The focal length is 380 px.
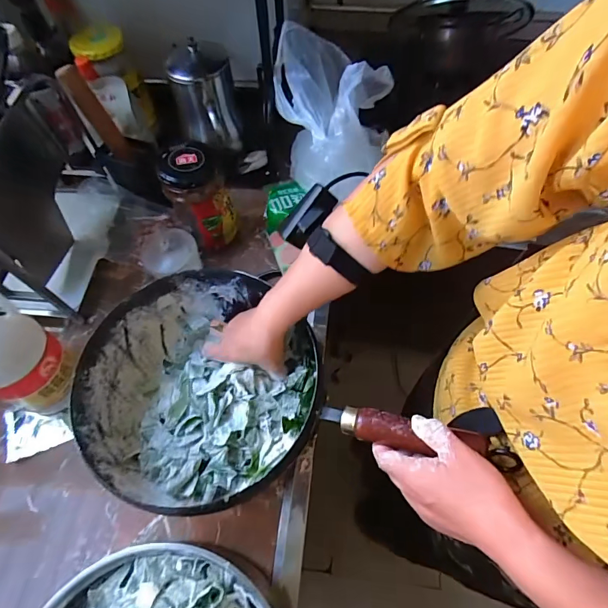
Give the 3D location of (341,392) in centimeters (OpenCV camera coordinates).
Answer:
(12.9, 30.5, 130.8)

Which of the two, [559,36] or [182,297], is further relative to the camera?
[182,297]

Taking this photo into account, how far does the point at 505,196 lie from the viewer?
0.254 meters

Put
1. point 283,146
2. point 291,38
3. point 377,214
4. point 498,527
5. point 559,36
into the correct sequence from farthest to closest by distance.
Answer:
1. point 283,146
2. point 291,38
3. point 377,214
4. point 498,527
5. point 559,36

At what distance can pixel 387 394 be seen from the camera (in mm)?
1309

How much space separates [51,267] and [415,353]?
1068 mm

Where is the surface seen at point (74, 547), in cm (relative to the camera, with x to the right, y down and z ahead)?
(-26.2, 27.8, 43.3)

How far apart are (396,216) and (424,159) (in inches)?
1.96

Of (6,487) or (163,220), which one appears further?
(163,220)

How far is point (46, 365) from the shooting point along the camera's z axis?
0.435m

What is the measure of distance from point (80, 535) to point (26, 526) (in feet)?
0.216

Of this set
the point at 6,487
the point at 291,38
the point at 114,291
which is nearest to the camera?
the point at 6,487

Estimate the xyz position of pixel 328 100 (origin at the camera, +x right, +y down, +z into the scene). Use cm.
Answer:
(3.6, -30.6, 57.1)

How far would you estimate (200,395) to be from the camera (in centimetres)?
45.3

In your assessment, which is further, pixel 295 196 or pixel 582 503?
pixel 295 196

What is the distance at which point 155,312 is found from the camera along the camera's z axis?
0.516 m

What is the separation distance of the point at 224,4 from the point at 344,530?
1.236m

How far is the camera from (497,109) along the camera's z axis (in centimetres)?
23.0

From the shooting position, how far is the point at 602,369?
21.6 centimetres

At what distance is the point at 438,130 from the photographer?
10.60 inches

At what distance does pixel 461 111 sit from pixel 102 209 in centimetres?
58.2

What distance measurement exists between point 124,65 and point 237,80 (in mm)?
209

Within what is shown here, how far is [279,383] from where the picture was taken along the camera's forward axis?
1.554ft
